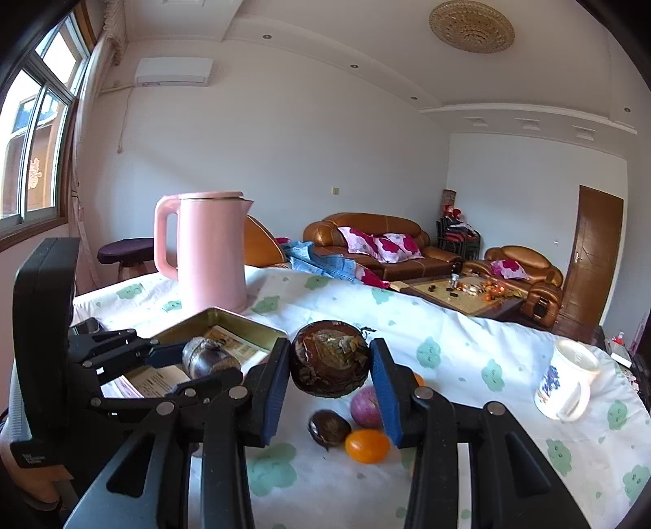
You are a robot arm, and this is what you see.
the spot at (418, 123) z distance from camera (m):
3.37
range the spot at (219, 232) to the spot at (253, 154) (m):
2.33
sensor-to-spot at (219, 232) distance (m):
0.39
farther object (the spot at (253, 154) | the spot at (525, 410)):
spot at (253, 154)
Euclidean the spot at (203, 162)–the spot at (199, 85) (m):
0.88
true distance the spot at (525, 333) to the spot at (525, 410) (m):
0.16
